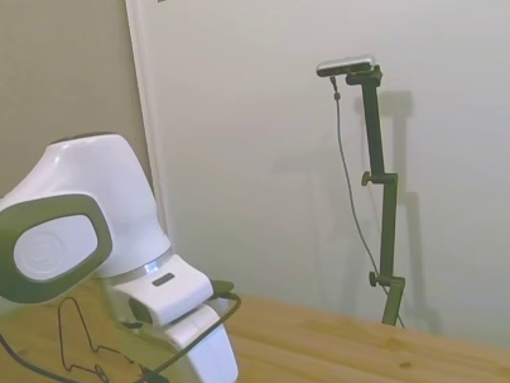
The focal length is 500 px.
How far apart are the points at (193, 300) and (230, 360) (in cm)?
6.4
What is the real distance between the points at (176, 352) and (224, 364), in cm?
4.7
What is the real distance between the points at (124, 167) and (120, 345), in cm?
23.7
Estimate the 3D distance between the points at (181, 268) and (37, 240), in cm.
13.8
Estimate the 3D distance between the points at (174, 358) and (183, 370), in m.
0.014
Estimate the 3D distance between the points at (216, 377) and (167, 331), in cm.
5.8
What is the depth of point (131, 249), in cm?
45.7
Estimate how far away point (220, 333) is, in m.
0.437
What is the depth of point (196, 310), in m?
0.443
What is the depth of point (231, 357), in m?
0.440
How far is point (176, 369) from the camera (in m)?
0.470
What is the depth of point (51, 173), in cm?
43.0
